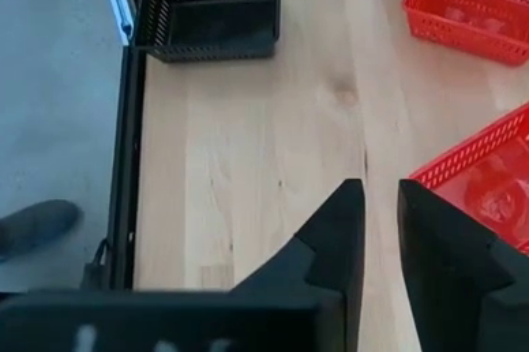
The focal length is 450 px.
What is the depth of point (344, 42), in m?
0.511
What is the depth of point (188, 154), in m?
0.466
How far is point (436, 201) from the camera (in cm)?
9.3
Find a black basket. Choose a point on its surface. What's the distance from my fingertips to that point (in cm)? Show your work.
Where the fingertips would meet: at (374, 205), depth ~ 10.9 cm
Black basket: at (210, 4), depth ~ 53.7 cm
Ahead = object depth - fingertip depth = 53.7 - 10.9 = 42.8 cm
Right of the fingertips ~ -15.6 cm
Down from the fingertips ~ -17.0 cm
Straight-line distance = sqrt(ahead**2 + right**2 + down**2) = sqrt(42.8**2 + (-15.6)**2 + (-17.0)**2) = 48.6 cm
